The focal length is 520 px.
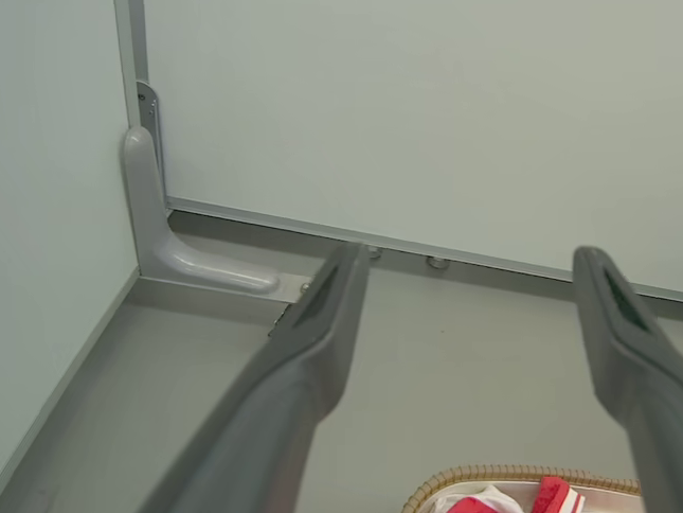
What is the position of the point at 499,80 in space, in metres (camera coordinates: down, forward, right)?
(-0.208, 0.572, 0.183)

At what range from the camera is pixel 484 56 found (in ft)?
1.828

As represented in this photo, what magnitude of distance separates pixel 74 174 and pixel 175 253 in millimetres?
176

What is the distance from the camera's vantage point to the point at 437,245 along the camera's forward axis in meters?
0.740

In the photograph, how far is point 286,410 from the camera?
0.248 feet

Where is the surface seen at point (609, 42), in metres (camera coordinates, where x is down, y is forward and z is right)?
(-0.243, 0.522, 0.299)

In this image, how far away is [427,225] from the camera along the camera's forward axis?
0.720m

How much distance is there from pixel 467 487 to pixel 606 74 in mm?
469

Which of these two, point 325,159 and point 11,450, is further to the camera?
point 325,159

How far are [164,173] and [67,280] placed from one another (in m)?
0.255

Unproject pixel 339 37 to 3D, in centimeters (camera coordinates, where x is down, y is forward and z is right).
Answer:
(-24.3, 57.2, -0.2)

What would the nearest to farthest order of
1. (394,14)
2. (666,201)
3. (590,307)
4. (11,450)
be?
1. (590,307)
2. (11,450)
3. (394,14)
4. (666,201)

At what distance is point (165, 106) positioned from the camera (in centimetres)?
65.9

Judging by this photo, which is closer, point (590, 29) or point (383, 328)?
point (590, 29)

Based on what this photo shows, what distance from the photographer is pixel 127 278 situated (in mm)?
627

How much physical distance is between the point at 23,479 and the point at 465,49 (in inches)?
24.38

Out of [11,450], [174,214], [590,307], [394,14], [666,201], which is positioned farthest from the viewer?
[174,214]

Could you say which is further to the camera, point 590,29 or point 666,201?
point 666,201

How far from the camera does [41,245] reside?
0.456 metres

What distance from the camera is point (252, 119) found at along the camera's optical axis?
654 mm

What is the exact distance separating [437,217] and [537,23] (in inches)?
11.25

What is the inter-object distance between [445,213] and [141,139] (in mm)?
375

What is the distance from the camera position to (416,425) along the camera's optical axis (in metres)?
0.619
